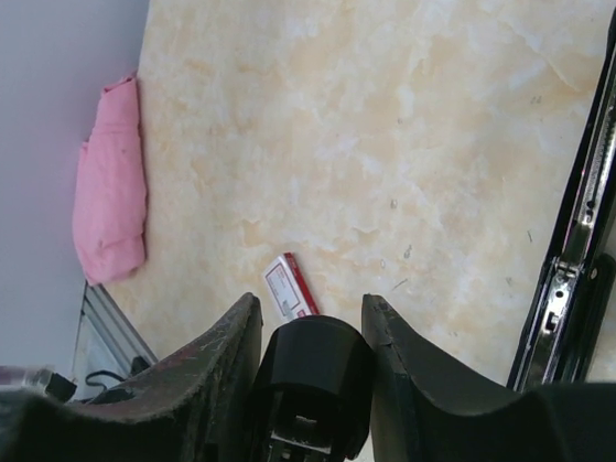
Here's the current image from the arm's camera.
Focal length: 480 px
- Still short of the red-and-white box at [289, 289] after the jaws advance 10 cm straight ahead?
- Yes
